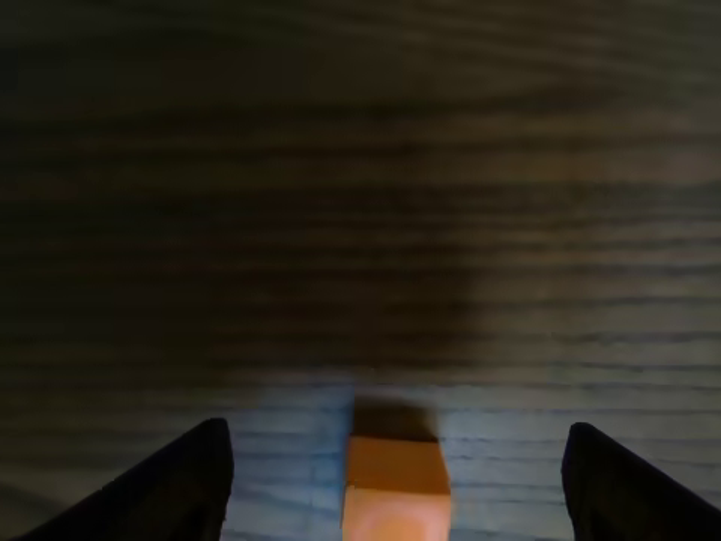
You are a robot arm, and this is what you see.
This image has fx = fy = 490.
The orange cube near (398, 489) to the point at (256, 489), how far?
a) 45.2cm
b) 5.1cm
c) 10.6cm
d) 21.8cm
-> b) 5.1cm
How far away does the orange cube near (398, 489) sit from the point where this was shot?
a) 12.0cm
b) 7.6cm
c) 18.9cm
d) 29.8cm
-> a) 12.0cm
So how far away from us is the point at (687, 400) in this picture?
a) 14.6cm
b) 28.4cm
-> a) 14.6cm
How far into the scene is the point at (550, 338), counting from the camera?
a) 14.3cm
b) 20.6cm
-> a) 14.3cm
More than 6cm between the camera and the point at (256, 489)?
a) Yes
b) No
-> a) Yes
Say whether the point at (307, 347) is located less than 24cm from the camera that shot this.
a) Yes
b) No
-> a) Yes
